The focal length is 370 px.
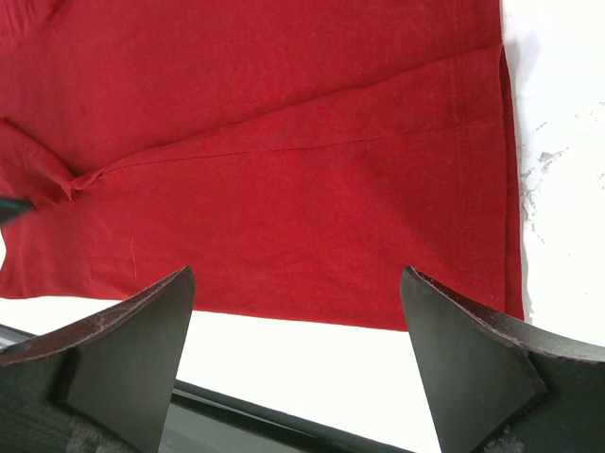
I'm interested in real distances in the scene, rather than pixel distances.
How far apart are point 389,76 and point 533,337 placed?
18.3 cm

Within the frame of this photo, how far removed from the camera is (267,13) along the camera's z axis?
25.1 cm

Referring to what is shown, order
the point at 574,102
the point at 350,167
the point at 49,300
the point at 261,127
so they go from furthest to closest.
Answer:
the point at 49,300 > the point at 261,127 > the point at 350,167 > the point at 574,102

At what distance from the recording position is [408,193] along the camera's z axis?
0.230 metres

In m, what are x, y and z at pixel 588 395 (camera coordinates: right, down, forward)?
(0.042, 0.024, 0.053)

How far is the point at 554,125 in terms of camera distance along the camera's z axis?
0.621ft

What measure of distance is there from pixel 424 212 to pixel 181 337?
0.160m

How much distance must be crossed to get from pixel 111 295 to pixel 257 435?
0.734 ft

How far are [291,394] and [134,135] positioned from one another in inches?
10.85

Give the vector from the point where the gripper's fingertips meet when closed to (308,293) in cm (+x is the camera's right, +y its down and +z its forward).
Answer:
(0.8, 3.0, 13.6)

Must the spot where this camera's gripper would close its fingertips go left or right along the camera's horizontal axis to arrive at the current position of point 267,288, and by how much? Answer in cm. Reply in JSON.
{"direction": "left", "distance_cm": 2.6}

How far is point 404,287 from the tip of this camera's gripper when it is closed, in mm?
43

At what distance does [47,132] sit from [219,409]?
357mm

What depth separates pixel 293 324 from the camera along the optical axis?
11.98 inches

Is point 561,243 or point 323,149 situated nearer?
point 561,243

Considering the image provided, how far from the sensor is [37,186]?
1.414 ft

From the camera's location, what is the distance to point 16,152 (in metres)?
0.440

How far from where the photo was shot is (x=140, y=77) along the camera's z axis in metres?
0.322

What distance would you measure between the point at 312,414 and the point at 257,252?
15.0 cm

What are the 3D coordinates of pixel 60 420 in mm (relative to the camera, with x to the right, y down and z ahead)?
(-44, 36, 68)

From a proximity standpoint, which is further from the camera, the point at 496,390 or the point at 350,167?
the point at 350,167

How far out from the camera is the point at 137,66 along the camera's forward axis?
321 mm

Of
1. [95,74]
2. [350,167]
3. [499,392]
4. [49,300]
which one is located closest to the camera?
[499,392]

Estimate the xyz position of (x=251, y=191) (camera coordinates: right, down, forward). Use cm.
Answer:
(-3.8, -2.8, 28.8)

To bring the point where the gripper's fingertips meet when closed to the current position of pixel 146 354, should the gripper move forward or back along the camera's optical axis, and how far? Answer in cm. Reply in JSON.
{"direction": "back", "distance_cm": 4.5}

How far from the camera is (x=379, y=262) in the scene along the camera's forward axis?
0.252 meters

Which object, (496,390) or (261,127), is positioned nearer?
(496,390)
